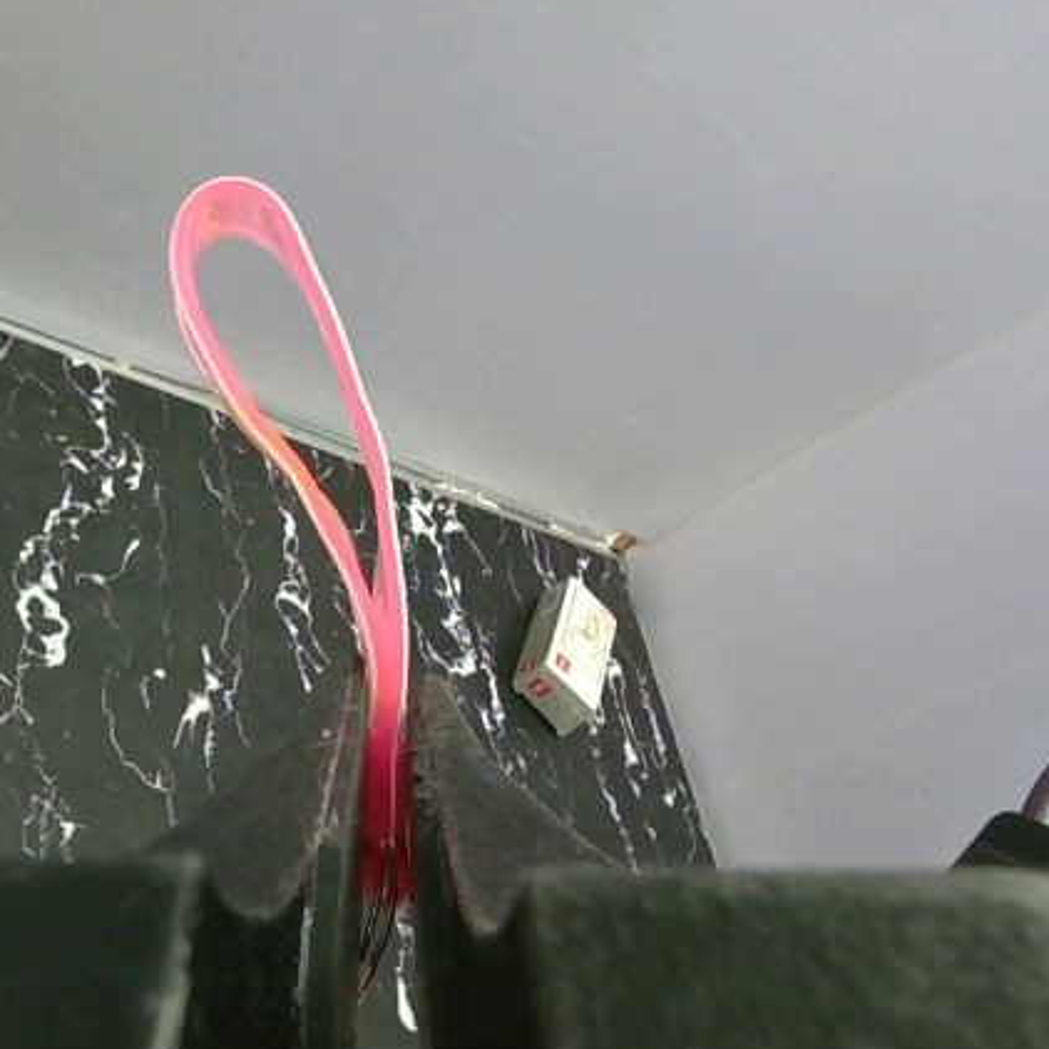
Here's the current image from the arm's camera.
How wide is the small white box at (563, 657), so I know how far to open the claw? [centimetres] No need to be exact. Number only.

6

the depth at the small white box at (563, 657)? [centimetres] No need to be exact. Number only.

69

